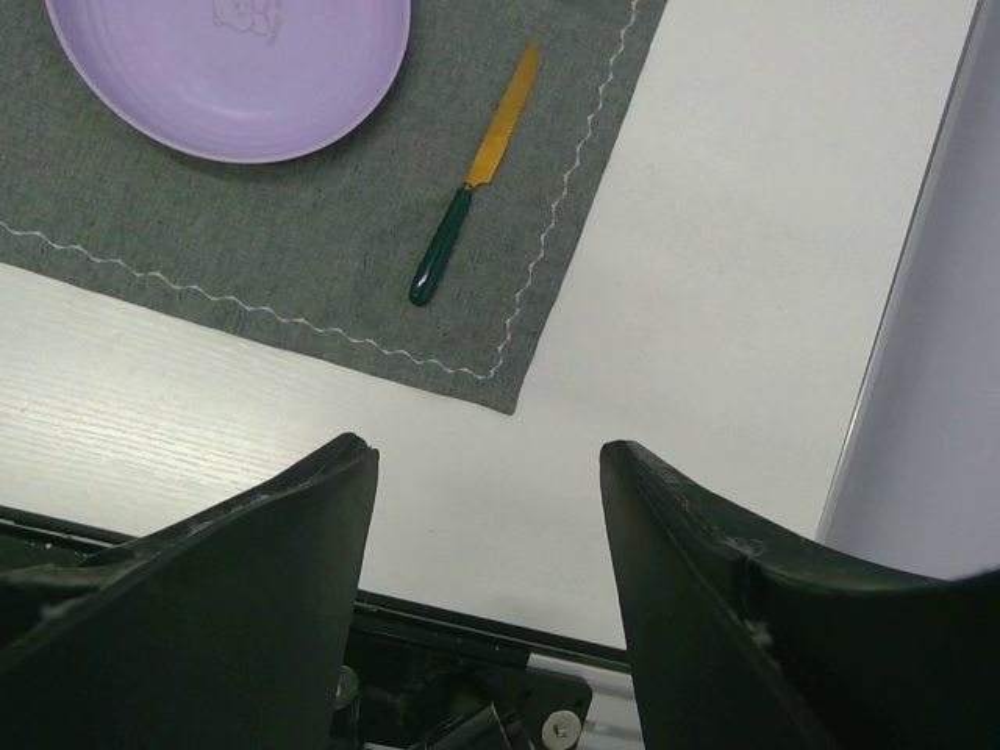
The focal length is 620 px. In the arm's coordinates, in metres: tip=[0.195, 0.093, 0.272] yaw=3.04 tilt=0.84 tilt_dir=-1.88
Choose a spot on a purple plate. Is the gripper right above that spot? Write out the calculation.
Purple plate: at (247, 82)
Spot straight below the gripper: (406, 377)
Gap right in the image ≈ -0.096 m
Gap up in the image ≈ 0.183 m
Image right, in the arm's axes = (cos(yaw), sin(yaw)) = (cos(3.04), sin(3.04)) = (-0.995, 0.101)
Image up, in the arm's axes = (-sin(yaw), cos(yaw)) = (-0.101, -0.995)
Move = gap right * image right + gap up * image up = -0.096 * (-0.995, 0.101) + 0.183 * (-0.101, -0.995) = (0.077, -0.192) m
New position = tip + move = (0.195, 0.093) + (0.077, -0.192) = (0.272, -0.099) m
Length of the move = sqrt(0.077^2 + (-0.192)^2) = 0.207 m
Lined up (within 0.02 m)? 0.207 >= 0.02, so no
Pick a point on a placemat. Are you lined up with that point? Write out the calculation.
Placemat: at (292, 257)
Spot straight below the gripper: (406, 377)
Gap right in the image ≈ -0.071 m
Gap up in the image ≈ 0.077 m
Image right, in the arm's axes = (cos(yaw), sin(yaw)) = (cos(3.04), sin(3.04)) = (-0.995, 0.101)
Image up, in the arm's axes = (-sin(yaw), cos(yaw)) = (-0.101, -0.995)
Move = gap right * image right + gap up * image up = -0.071 * (-0.995, 0.101) + 0.077 * (-0.101, -0.995) = (0.063, -0.084) m
New position = tip + move = (0.195, 0.093) + (0.063, -0.084) = (0.258, 0.009) m
Length of the move = sqrt(0.063^2 + (-0.084)^2) = 0.105 m
Lined up (within 0.02 m)? 0.105 >= 0.02, so no
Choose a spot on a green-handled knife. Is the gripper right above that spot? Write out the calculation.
Green-handled knife: at (508, 113)
Spot straight below the gripper: (406, 377)
Gap right in the image ≈ 0.069 m
Gap up in the image ≈ 0.178 m
Image right, in the arm's axes = (cos(yaw), sin(yaw)) = (cos(3.04), sin(3.04)) = (-0.995, 0.101)
Image up, in the arm's axes = (-sin(yaw), cos(yaw)) = (-0.101, -0.995)
Move = gap right * image right + gap up * image up = 0.069 * (-0.995, 0.101) + 0.178 * (-0.101, -0.995) = (-0.087, -0.170) m
New position = tip + move = (0.195, 0.093) + (-0.087, -0.170) = (0.108, -0.077) m
Length of the move = sqrt((-0.087)^2 + (-0.170)^2) = 0.191 m
Lined up (within 0.02 m)? 0.191 >= 0.02, so no
